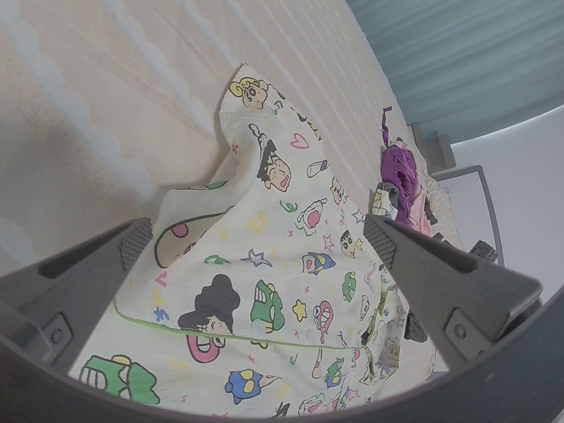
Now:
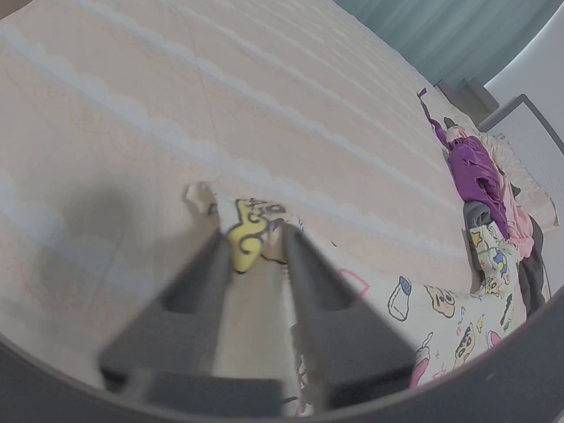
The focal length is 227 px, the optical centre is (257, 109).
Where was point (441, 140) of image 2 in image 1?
[384, 139]
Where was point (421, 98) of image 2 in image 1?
[385, 111]
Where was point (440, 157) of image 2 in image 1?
[377, 146]
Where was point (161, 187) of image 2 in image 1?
[246, 41]
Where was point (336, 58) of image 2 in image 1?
[333, 47]
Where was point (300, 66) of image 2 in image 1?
[310, 37]
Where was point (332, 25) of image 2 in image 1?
[342, 29]
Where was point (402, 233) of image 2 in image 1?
[331, 139]
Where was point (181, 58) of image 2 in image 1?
[258, 0]
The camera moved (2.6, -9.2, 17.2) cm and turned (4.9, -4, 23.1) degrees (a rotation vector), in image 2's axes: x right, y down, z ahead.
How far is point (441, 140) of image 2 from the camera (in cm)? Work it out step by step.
Match in image 1: (384, 139)
Lens distortion: too large to triangulate
Depth by eye ≈ 42.4 cm
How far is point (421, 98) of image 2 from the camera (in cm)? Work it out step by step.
Match in image 1: (385, 111)
Lens distortion: too large to triangulate
Depth by eye ≈ 58.0 cm
